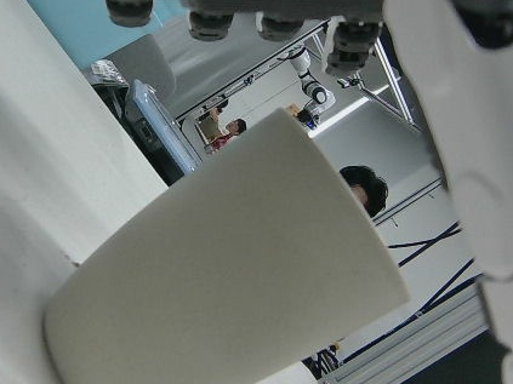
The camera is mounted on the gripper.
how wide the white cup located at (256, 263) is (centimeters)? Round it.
I'd put it at 7 centimeters.

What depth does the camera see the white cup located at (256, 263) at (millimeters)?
About 160 millimeters from the camera.

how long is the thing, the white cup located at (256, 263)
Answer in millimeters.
It's 107 millimeters long.

